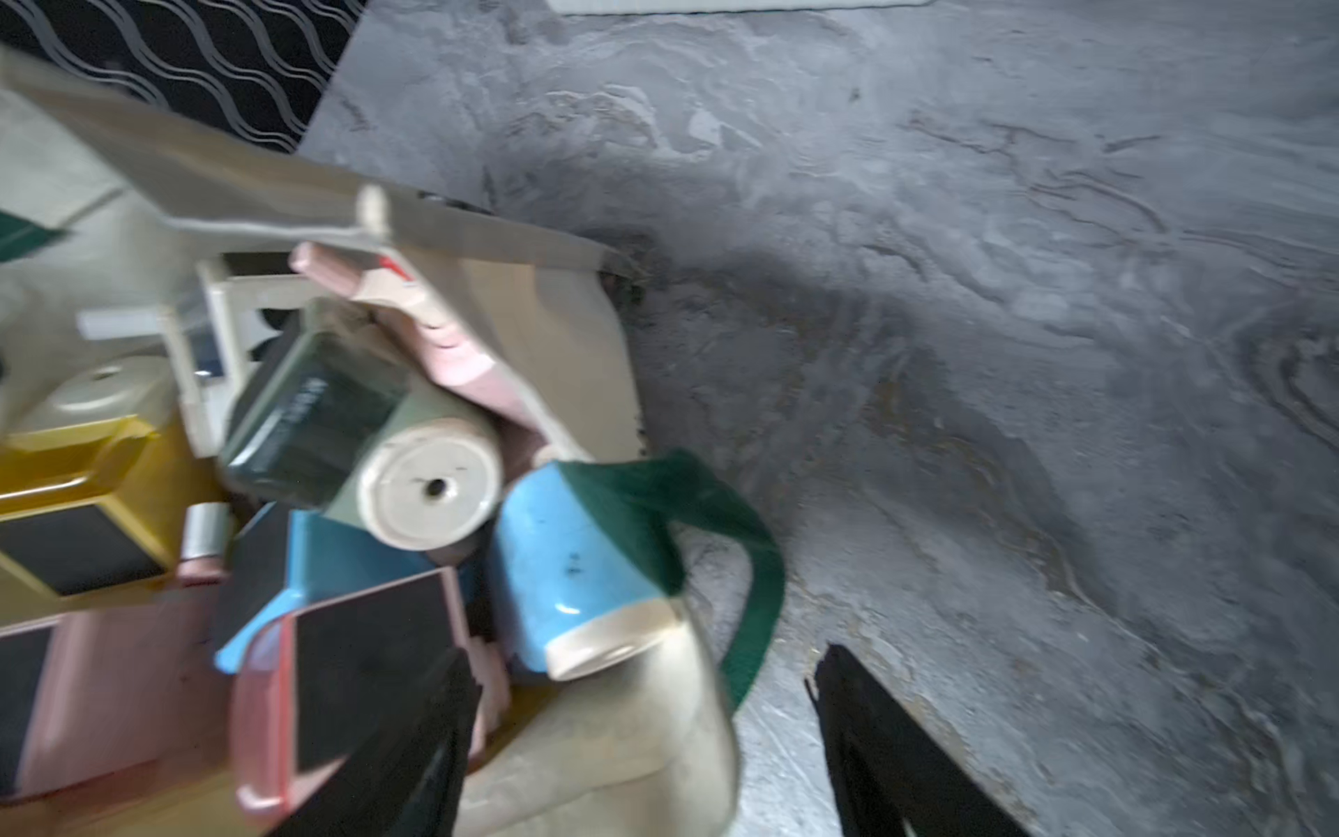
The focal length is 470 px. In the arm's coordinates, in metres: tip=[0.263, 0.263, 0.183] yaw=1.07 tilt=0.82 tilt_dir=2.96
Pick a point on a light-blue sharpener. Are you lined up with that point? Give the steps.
Light-blue sharpener: pixel (572, 579)
Going straight down, the gripper lands at: (759, 613)
Offset right in the image: about -0.053 m
Offset up in the image: about 0.017 m
Image right, in the arm's axes = (cos(yaw), sin(yaw)) = (cos(1.07), sin(1.07)) = (0.480, 0.877)
Image up, in the arm's axes = (-sin(yaw), cos(yaw)) = (-0.877, 0.480)
Move = offset right * image right + offset up * image up = -0.053 * (0.480, 0.877) + 0.017 * (-0.877, 0.480) = (-0.040, -0.038) m
Target = tip + move = (0.263, 0.263) + (-0.040, -0.038) = (0.223, 0.225) m
Distance to move = sqrt((-0.040)^2 + (-0.038)^2) = 0.055 m
Lined up (within 0.02 m)? 0.055 >= 0.02, so no
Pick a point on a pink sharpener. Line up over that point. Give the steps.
Pink sharpener: pixel (363, 653)
Going straight down, the gripper lands at: (759, 613)
Offset right in the image: about -0.113 m
Offset up in the image: about -0.005 m
Image right, in the arm's axes = (cos(yaw), sin(yaw)) = (cos(1.07), sin(1.07)) = (0.480, 0.877)
Image up, in the arm's axes = (-sin(yaw), cos(yaw)) = (-0.877, 0.480)
Move = offset right * image right + offset up * image up = -0.113 * (0.480, 0.877) + (-0.005) * (-0.877, 0.480) = (-0.050, -0.102) m
Target = tip + move = (0.263, 0.263) + (-0.050, -0.102) = (0.213, 0.161) m
Distance to move = sqrt((-0.050)^2 + (-0.102)^2) = 0.114 m
Lined up before the move (within 0.02 m)? 0.114 >= 0.02, so no
